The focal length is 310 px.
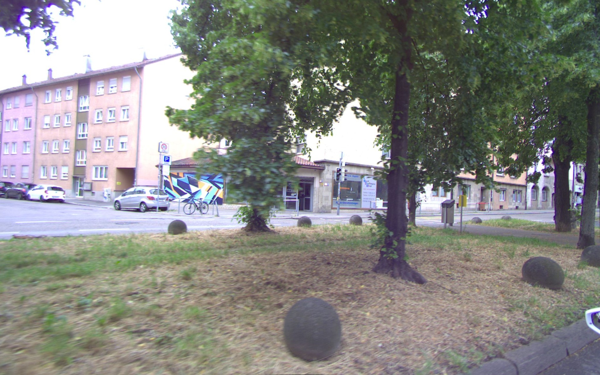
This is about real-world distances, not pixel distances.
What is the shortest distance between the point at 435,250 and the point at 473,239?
2.21m

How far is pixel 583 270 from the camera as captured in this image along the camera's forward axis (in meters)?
4.81

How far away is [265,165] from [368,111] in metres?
1.62

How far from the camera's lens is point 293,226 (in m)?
9.35

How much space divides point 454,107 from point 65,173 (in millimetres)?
39278

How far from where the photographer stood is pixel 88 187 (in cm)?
3120

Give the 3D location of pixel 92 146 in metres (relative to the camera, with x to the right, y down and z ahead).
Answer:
(-21.33, -4.27, 31.28)

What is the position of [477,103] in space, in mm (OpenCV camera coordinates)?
(2580, -1219, 4529)

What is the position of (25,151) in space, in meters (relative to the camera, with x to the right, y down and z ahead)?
(-32.70, -4.41, 36.35)

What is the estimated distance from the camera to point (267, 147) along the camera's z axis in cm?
315

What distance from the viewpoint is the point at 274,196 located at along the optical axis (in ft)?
9.45

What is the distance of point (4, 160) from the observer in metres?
38.3

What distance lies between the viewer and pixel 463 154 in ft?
14.9

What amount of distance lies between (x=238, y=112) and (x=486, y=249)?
596 cm

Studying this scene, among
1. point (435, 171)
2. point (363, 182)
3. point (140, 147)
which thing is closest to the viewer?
point (435, 171)

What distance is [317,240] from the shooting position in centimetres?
684

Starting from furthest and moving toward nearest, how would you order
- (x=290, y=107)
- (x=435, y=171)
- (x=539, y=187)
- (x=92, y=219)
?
(x=539, y=187)
(x=92, y=219)
(x=435, y=171)
(x=290, y=107)

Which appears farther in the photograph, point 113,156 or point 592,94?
point 113,156

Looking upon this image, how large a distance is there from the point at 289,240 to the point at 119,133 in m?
29.1

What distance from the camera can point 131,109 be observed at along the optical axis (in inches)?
1128

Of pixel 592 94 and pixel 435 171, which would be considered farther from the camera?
pixel 592 94

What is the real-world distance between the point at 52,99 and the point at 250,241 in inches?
1563

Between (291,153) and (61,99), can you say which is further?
(61,99)
